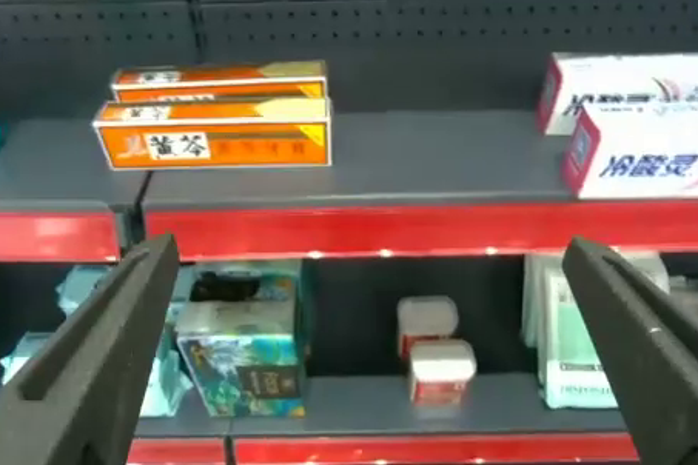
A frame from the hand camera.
**Is the width of the orange boxes @ [214, 119] greater than 3 cm?
A. Yes
B. No**
A

**Which way, right or left, should the white boxes @ [692, 127] be shifted to be centred horizontally in the image?
A. right
B. left**
B

**With the white boxes @ [692, 127] as reference, pick right or left: where is the orange boxes @ [214, 119] in the image?
A. right
B. left**
B

